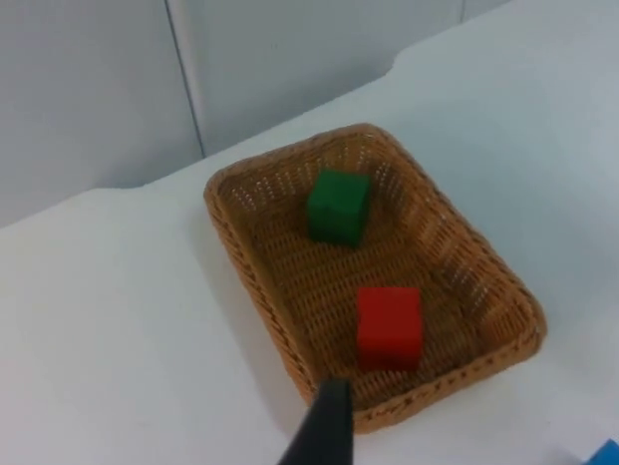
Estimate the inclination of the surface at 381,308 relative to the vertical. approx. 89°
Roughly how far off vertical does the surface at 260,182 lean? approx. 17°
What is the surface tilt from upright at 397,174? approx. 21°
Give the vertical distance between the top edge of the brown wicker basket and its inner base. approx. 5.7 centimetres
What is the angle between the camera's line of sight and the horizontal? approx. 50°
